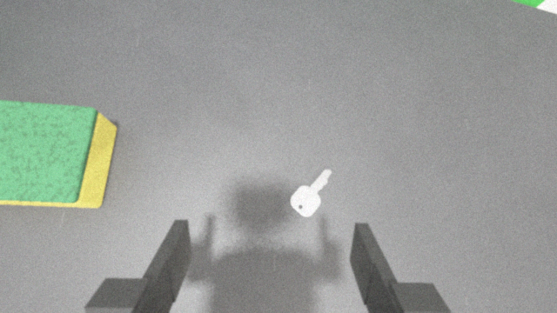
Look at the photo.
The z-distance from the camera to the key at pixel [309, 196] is 0.230 meters.
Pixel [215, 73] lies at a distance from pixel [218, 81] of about 0.008 meters.
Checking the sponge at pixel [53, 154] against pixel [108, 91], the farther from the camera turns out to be pixel [108, 91].
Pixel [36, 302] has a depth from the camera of 0.189 meters.
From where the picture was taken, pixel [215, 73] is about 0.253 meters away.
